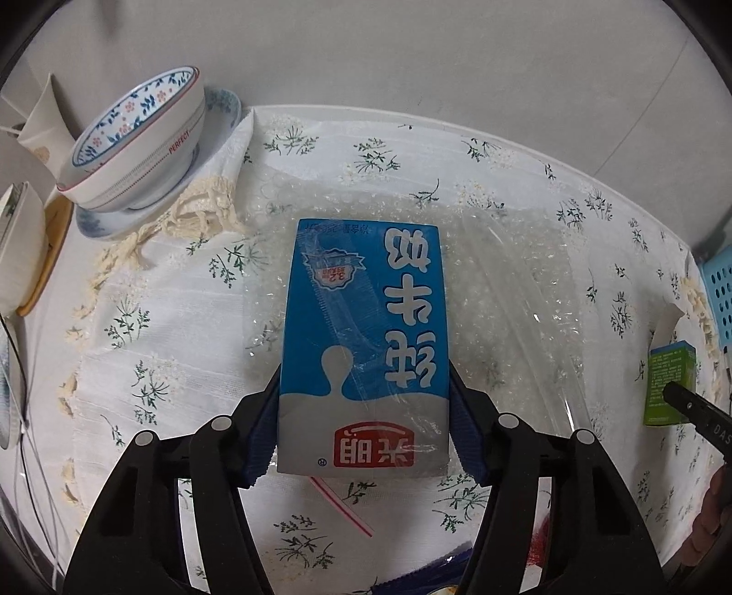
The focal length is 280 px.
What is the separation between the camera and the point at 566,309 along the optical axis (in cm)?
17.1

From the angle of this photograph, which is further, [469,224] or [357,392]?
[469,224]

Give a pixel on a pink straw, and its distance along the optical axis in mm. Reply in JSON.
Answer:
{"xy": [343, 508], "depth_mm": 129}

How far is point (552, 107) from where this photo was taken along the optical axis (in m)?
0.17

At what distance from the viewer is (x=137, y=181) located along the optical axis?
5.35 inches

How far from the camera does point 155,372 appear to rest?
0.481 ft

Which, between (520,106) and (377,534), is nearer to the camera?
(377,534)

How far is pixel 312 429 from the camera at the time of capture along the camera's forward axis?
0.301 ft

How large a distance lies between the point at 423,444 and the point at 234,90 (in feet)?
1.08

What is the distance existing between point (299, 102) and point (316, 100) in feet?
0.06

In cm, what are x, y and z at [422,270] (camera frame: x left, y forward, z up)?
(-2.4, 11.2, 1.3)

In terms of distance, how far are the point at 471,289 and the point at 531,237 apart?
0.08m

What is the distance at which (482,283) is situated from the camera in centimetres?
17.3

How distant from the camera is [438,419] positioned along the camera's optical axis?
9.4 centimetres

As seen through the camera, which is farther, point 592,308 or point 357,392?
point 592,308

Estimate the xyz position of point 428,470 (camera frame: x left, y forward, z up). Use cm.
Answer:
(-2.3, 8.6, -6.1)

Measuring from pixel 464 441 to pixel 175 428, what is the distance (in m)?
0.17

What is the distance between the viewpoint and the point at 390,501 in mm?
131
